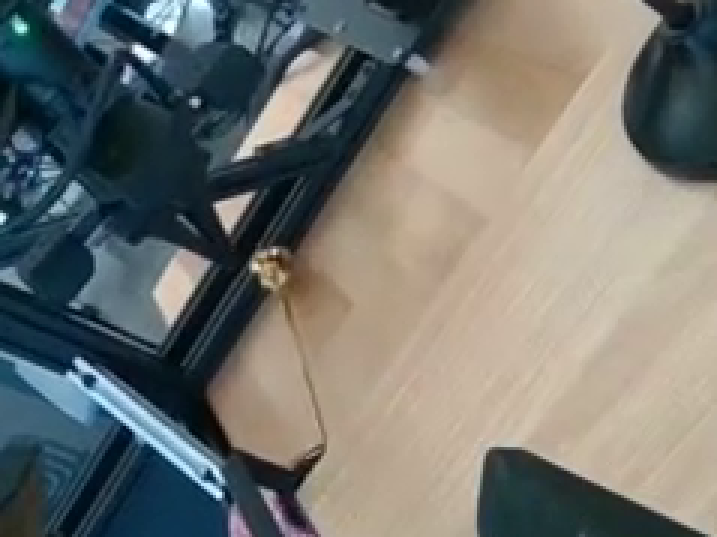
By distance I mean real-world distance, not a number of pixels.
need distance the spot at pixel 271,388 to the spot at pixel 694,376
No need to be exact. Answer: The spot at pixel 694,376 lies at a distance from the spot at pixel 271,388 of about 46 cm.
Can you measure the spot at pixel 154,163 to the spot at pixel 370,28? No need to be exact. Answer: The Euclidean distance from the spot at pixel 154,163 to the spot at pixel 370,28 measures 27 cm.
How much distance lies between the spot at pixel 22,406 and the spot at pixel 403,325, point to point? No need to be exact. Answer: In the real scene, the spot at pixel 22,406 and the spot at pixel 403,325 are separated by 90 cm, point to point.
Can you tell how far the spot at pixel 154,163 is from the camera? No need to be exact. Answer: In camera coordinates, the spot at pixel 154,163 has a depth of 53 cm.
